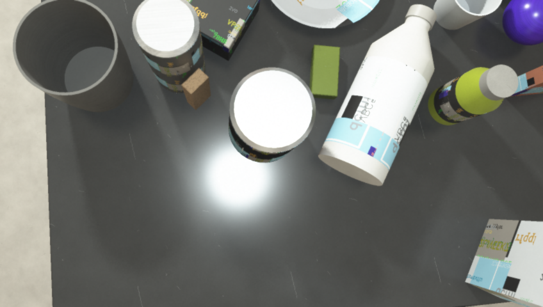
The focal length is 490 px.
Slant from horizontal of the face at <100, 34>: 85°
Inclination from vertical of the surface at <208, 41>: 0°
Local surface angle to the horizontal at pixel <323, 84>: 0°
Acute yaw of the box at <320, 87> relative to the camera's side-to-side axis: 86°
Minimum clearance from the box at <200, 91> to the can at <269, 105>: 3 centimeters
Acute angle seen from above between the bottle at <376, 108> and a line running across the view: 64°
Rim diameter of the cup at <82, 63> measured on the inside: 8 centimeters
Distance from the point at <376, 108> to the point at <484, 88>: 10 centimeters
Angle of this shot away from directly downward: 8°
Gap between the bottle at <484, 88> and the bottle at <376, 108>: 2 centimeters
